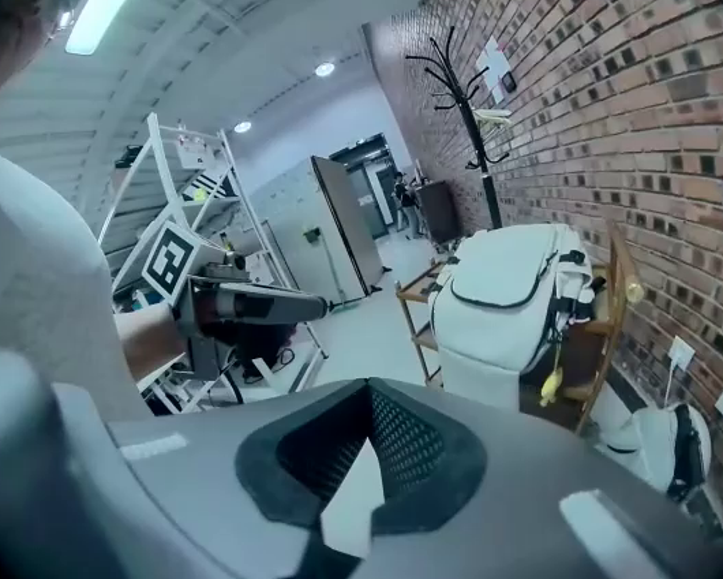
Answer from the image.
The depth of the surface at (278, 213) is 2.38 m.
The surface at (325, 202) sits 2.19 m from the camera.
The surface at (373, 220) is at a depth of 5.79 m.
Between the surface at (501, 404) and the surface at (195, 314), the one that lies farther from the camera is the surface at (501, 404).
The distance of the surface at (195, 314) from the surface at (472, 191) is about 2.39 m.
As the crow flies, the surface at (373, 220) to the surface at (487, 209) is 4.41 m.
